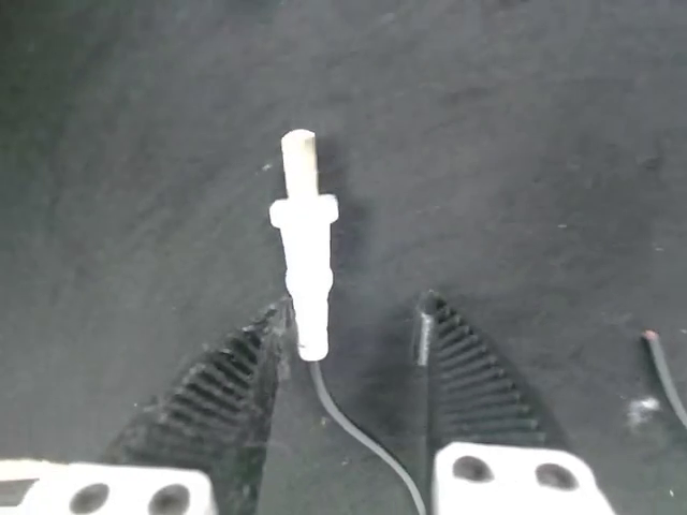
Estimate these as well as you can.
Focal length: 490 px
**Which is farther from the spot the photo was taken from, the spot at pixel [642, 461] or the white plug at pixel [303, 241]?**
Looks like the spot at pixel [642, 461].

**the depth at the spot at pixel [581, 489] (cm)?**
Somewhere near 7.2 centimetres.

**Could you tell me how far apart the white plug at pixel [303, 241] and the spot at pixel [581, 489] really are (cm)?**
It's about 7.6 centimetres.

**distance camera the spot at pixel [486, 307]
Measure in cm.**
It's 14.1 centimetres away.

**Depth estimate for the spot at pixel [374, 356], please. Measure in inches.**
5.7 inches, roughly.

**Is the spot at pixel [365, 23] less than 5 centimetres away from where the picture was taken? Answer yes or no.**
No.

